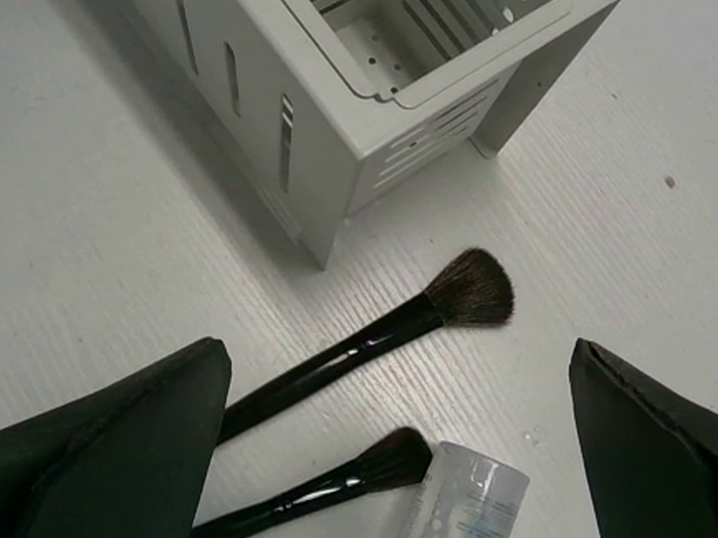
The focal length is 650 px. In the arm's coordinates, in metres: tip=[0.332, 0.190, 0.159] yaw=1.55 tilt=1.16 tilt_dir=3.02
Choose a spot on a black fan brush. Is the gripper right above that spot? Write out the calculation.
Black fan brush: pixel (394, 464)
Spot straight below the gripper: (339, 403)
Gap right in the image: about 0.024 m
Gap up in the image: about -0.026 m
Image right, in the arm's axes = (cos(yaw), sin(yaw)) = (cos(1.55), sin(1.55)) = (0.021, 1.000)
Image up, in the arm's axes = (-sin(yaw), cos(yaw)) = (-1.000, 0.021)
Move = gap right * image right + gap up * image up = 0.024 * (0.021, 1.000) + (-0.026) * (-1.000, 0.021) = (0.027, 0.023) m
Target = tip + move = (0.332, 0.190) + (0.027, 0.023) = (0.359, 0.213) m
Length of the move = sqrt(0.027^2 + 0.023^2) = 0.035 m
Lined up (within 0.02 m)? 0.035 >= 0.02, so no
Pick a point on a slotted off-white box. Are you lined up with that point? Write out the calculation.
Slotted off-white box: pixel (368, 25)
Spot straight below the gripper: (339, 403)
Gap right in the image: about 0.003 m
Gap up in the image: about 0.172 m
Image right, in the arm's axes = (cos(yaw), sin(yaw)) = (cos(1.55), sin(1.55)) = (0.021, 1.000)
Image up, in the arm's axes = (-sin(yaw), cos(yaw)) = (-1.000, 0.021)
Move = gap right * image right + gap up * image up = 0.003 * (0.021, 1.000) + 0.172 * (-1.000, 0.021) = (-0.172, 0.007) m
Target = tip + move = (0.332, 0.190) + (-0.172, 0.007) = (0.160, 0.197) m
Length of the move = sqrt((-0.172)^2 + 0.007^2) = 0.172 m
Lined up (within 0.02 m)? 0.172 >= 0.02, so no
